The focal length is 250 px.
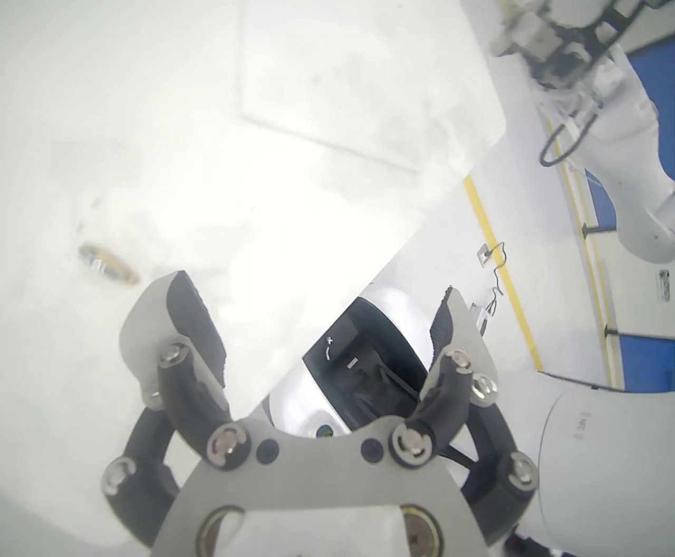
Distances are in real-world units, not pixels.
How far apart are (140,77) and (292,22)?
201 mm

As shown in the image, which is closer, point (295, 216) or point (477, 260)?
point (295, 216)

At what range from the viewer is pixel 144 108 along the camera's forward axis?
224 millimetres

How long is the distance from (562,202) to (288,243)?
10.669 ft

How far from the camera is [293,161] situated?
30.4cm

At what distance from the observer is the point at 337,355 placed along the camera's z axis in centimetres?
79.9

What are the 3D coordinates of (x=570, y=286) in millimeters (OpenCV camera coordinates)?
(2445, 86, 2417)

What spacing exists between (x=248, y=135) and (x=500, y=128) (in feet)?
2.006

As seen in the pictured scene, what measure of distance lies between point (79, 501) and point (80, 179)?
28.8 centimetres

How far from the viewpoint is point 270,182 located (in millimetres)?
289

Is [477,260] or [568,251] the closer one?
[477,260]

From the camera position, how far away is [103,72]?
0.206 m

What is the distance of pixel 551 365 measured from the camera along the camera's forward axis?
7.087ft

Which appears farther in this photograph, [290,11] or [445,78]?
[445,78]

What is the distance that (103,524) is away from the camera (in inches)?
8.17

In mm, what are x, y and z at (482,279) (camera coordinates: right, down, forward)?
(987, 10, 1593)

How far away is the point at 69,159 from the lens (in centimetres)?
19.7

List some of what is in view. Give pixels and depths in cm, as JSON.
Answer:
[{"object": "padlock", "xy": [107, 262], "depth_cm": 21.4}]
